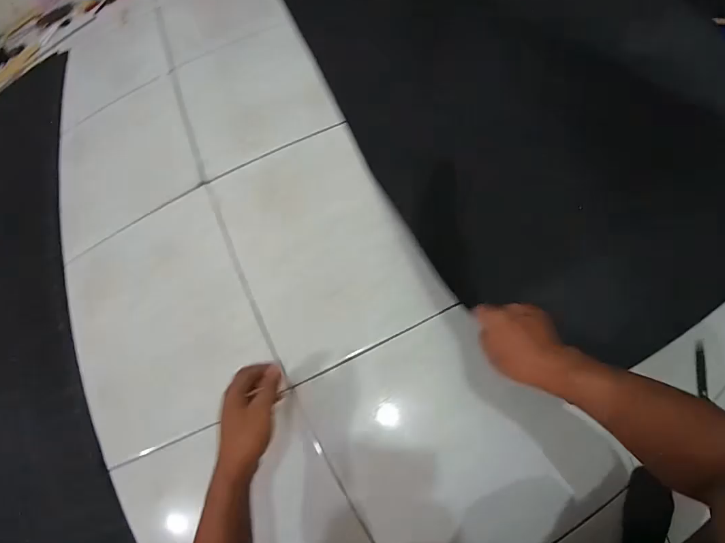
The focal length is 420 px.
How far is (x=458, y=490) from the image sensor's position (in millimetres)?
515

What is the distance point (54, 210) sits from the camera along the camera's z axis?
0.737m

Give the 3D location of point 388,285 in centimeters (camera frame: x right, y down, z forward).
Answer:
(3.9, 2.1, 62.4)

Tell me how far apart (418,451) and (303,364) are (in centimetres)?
20.7

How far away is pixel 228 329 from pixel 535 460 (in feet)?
1.627

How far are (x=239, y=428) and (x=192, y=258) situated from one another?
1.152 ft

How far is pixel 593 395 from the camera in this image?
33.3cm

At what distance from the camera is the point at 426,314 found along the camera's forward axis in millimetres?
604

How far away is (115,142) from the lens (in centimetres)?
77.9

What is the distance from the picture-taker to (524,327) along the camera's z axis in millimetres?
408

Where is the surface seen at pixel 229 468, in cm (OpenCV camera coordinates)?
(-13.8, 20.0, 37.9)

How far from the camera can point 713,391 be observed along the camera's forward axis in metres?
0.526

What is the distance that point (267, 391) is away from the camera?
0.438 metres

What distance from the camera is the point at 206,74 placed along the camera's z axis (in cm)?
80.0

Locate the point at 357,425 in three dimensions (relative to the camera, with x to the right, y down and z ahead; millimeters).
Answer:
(-8, 215, 558)

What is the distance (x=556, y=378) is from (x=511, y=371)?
0.165 ft

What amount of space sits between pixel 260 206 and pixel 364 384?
33.8 centimetres
